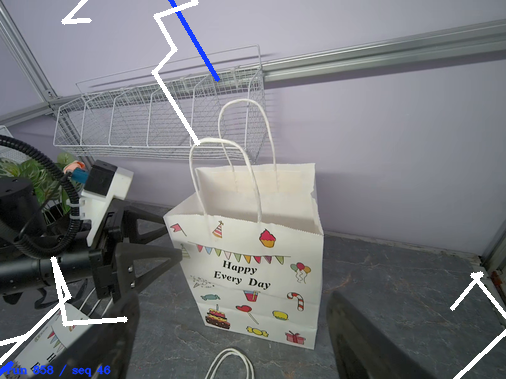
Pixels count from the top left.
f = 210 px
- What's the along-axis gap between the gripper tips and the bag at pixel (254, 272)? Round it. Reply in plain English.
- The bag at pixel (254, 272) is 14 centimetres ahead.
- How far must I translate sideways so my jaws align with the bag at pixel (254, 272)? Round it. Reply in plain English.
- For the bag at pixel (254, 272): 3 centimetres right.
